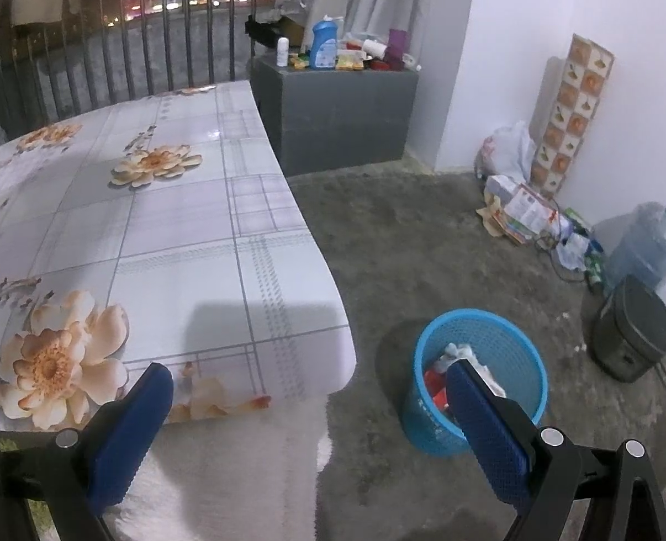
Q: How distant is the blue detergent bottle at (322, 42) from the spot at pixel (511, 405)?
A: about 112.6 cm
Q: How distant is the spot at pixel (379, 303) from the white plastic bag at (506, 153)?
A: about 95.0 cm
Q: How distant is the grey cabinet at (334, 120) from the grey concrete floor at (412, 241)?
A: about 50.4 cm
